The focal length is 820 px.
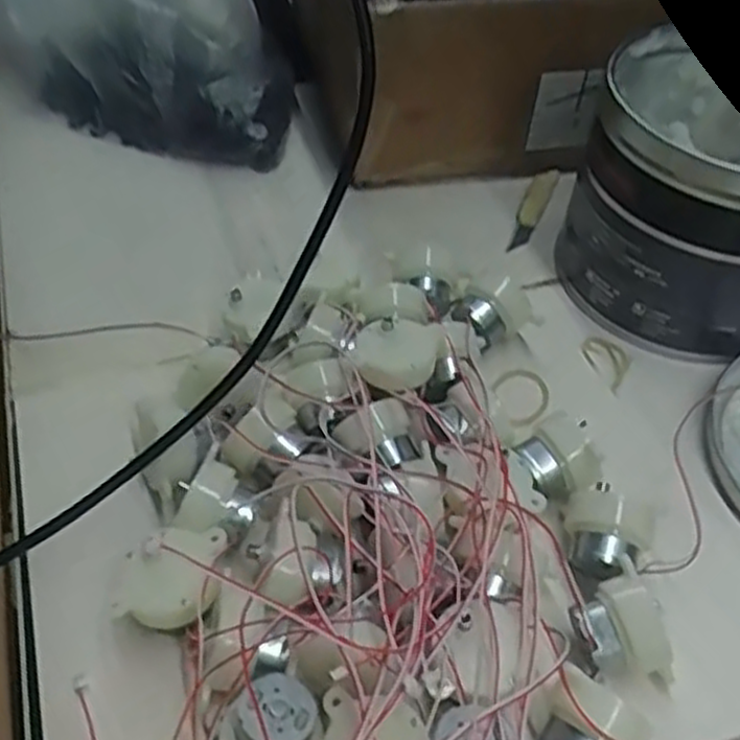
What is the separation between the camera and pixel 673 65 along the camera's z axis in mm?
416

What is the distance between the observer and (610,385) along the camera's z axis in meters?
0.373

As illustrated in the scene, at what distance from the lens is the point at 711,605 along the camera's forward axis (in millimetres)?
302

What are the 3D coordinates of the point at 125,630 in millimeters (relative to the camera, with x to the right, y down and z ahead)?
(-84, 90, 281)

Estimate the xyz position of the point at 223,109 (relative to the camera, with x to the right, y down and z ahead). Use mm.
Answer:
(-83, -147, 464)

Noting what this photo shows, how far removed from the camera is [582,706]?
0.250 meters

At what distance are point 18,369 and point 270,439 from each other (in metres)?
0.129

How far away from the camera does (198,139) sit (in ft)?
1.532

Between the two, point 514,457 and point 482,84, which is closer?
point 514,457

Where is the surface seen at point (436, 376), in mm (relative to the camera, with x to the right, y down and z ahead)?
(28, 3, 343)

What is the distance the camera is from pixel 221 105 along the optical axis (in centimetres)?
46.4

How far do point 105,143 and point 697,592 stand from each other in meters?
0.403

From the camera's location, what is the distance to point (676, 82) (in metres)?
0.421

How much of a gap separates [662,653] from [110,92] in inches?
16.55

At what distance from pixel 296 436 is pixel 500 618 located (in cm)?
10.0

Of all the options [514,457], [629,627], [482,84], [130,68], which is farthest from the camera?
[130,68]

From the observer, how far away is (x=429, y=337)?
1.106ft

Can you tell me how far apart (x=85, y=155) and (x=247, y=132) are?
112mm

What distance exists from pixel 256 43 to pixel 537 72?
0.589 feet

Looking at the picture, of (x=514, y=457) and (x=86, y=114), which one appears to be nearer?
(x=514, y=457)

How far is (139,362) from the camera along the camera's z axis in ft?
1.172

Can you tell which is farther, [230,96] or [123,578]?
[230,96]

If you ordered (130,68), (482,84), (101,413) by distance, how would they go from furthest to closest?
(130,68) → (482,84) → (101,413)
